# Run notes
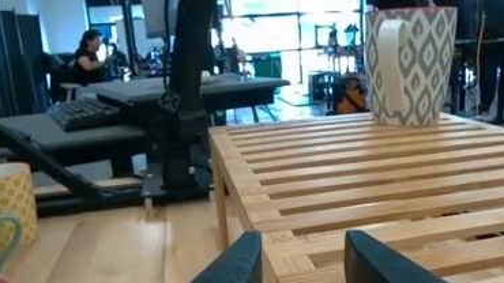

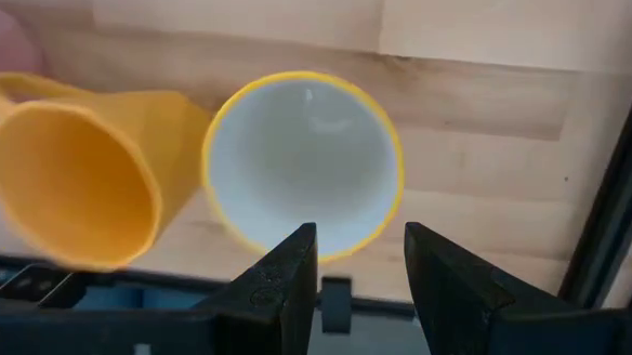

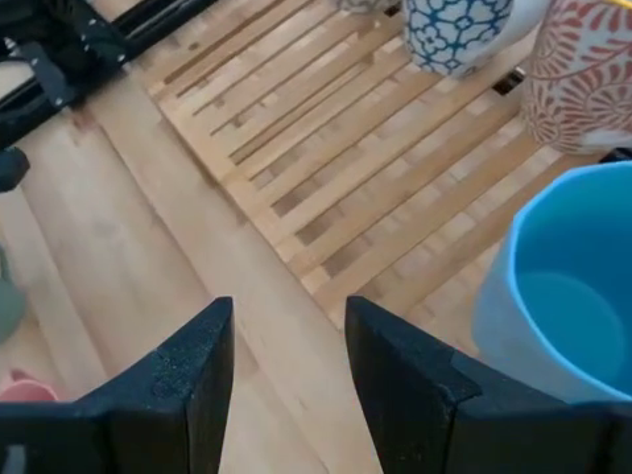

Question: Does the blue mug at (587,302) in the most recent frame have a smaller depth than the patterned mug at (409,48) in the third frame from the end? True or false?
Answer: true

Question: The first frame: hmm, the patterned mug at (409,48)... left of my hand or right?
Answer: right

